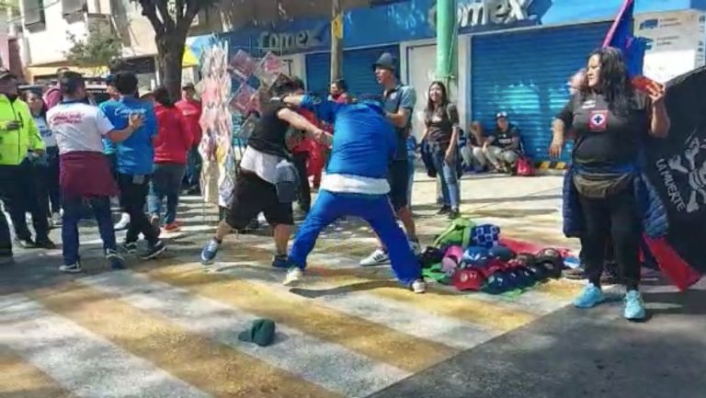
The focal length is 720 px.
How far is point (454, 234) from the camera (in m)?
6.199
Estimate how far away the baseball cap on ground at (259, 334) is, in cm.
454.7
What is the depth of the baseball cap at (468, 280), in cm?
555.9
